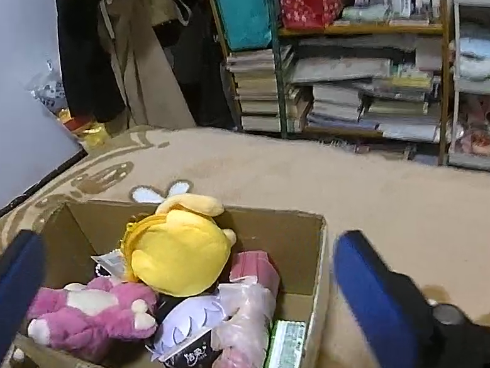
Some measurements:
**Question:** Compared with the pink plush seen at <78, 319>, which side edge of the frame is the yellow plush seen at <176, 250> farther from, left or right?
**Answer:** left

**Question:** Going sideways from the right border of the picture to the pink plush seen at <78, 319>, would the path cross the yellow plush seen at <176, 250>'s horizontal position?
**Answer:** yes

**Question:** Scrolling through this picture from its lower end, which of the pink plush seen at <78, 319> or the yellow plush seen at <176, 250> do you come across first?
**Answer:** the pink plush

